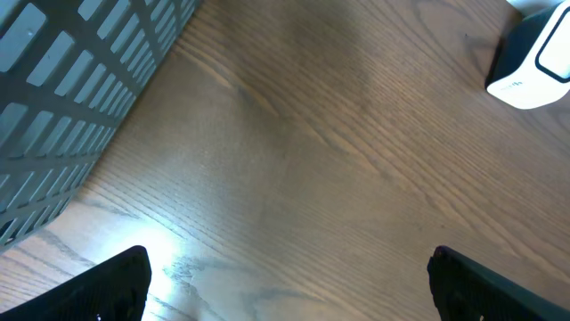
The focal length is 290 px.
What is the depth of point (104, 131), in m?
0.259
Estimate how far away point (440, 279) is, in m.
0.085
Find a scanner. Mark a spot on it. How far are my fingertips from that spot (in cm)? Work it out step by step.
Where the fingertips would meet: at (284, 263), depth ≈ 9.5 cm
Scanner: at (534, 53), depth ≈ 38.0 cm
Forward = object depth - fingertip depth = 38.0 - 9.5 = 28.5 cm
Right of the fingertips ≈ 33.0 cm
Down from the fingertips ≈ -17.6 cm
Total distance = sqrt(forward^2 + right^2 + down^2) = sqrt(28.5^2 + 33.0^2 + (-17.6)^2) = 47.0 cm
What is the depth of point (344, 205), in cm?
38.7
